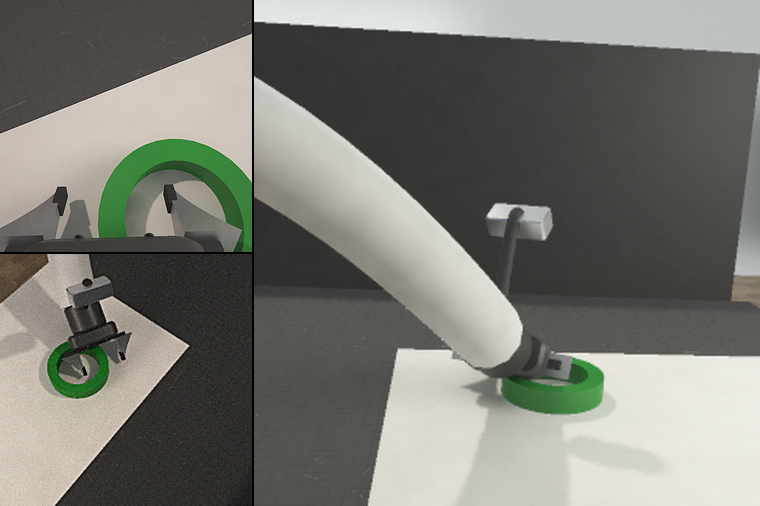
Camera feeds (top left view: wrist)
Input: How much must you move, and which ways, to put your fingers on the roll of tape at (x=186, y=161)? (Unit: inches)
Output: right 2.0, up 0.7, forward 0.3
